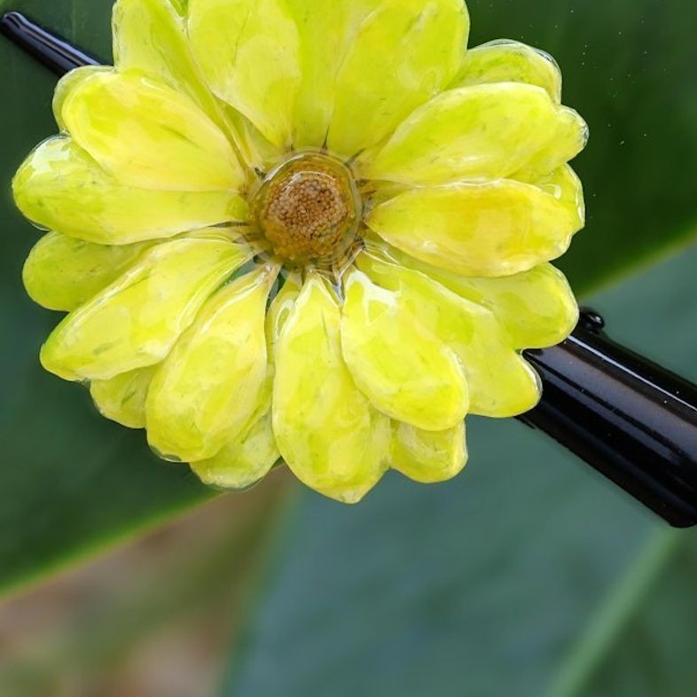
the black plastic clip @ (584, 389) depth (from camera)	0.150 metres
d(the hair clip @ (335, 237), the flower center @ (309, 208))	0.004 metres
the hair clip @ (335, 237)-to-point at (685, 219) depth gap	0.036 metres
